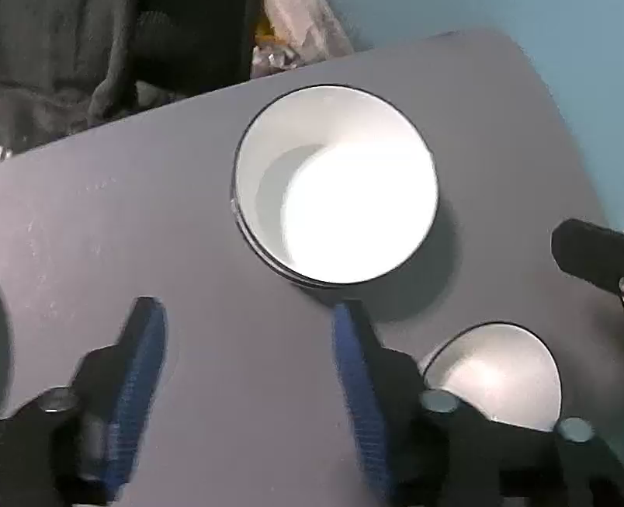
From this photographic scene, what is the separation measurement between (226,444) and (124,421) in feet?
0.797

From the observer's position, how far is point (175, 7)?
0.407 meters

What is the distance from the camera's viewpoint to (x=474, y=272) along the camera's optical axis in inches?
14.28

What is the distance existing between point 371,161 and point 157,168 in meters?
0.156

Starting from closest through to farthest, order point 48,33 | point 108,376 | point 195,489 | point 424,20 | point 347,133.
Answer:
point 108,376, point 195,489, point 347,133, point 48,33, point 424,20

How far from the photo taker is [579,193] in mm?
403

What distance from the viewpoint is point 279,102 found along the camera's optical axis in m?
0.295

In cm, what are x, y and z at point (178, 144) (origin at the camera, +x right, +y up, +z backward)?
(-9.7, 7.9, -33.2)

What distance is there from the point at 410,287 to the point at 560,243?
0.489 feet

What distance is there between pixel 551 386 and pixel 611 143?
229 mm

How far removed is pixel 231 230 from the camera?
0.329 meters

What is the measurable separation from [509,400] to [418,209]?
15.2 cm

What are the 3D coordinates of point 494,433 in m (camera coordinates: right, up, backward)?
(0.034, -0.033, -0.079)

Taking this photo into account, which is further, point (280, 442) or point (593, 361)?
point (593, 361)

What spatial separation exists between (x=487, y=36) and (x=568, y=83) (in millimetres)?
95

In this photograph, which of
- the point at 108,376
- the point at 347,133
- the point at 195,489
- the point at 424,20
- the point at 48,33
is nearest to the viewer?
the point at 108,376

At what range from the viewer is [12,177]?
0.299 metres

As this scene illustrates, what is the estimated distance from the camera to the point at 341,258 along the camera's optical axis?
32.0 centimetres

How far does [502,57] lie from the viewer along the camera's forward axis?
0.416m

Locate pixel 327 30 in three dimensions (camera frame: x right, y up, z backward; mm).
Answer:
(34, 388, -777)

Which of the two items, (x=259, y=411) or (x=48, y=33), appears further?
(x=48, y=33)

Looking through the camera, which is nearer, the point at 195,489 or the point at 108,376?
the point at 108,376

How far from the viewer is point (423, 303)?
34.9 cm
